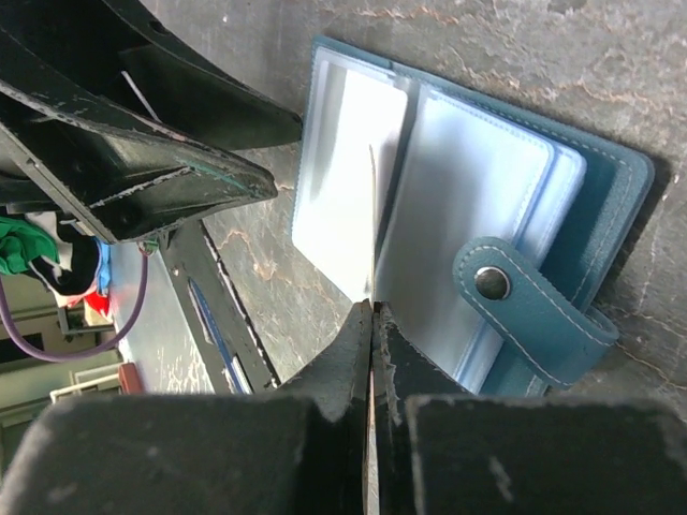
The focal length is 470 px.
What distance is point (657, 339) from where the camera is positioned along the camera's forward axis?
0.108 m

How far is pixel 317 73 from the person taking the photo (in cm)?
19.8

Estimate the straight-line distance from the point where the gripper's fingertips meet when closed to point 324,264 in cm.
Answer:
7.0

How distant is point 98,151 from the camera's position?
203 millimetres

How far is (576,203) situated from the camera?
0.112m

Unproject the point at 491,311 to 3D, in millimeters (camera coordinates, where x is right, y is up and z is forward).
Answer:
(40, -15, 122)

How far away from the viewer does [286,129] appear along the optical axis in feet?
0.755

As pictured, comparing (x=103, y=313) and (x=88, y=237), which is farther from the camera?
(x=103, y=313)

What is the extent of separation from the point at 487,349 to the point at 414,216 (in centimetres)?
5.1

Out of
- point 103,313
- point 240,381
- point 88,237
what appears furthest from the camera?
point 103,313

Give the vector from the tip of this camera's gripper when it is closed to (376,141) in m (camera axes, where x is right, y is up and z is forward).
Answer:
(0.003, 0.061, 0.024)

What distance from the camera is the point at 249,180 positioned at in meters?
0.201

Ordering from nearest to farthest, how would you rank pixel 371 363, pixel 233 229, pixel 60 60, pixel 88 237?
1. pixel 371 363
2. pixel 60 60
3. pixel 233 229
4. pixel 88 237

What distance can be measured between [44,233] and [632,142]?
2.978 ft

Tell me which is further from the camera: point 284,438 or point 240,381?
point 240,381

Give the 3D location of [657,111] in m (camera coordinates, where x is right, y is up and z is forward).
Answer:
(0.073, 0.034, 0.102)

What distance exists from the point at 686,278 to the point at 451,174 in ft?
0.226

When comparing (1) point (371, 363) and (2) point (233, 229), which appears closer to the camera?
(1) point (371, 363)

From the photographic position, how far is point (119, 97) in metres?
0.226

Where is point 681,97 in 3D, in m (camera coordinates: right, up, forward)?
(0.075, 0.036, 0.097)

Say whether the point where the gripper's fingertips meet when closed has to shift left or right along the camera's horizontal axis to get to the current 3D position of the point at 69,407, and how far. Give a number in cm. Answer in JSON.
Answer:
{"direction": "left", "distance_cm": 3.0}

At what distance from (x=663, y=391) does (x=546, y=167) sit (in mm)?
62

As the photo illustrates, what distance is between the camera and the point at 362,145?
18.1 cm

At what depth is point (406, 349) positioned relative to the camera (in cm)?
10.0

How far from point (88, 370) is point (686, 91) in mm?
5795

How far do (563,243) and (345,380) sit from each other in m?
0.070

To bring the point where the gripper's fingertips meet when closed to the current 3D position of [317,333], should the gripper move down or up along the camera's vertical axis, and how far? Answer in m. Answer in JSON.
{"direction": "down", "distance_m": 0.024}
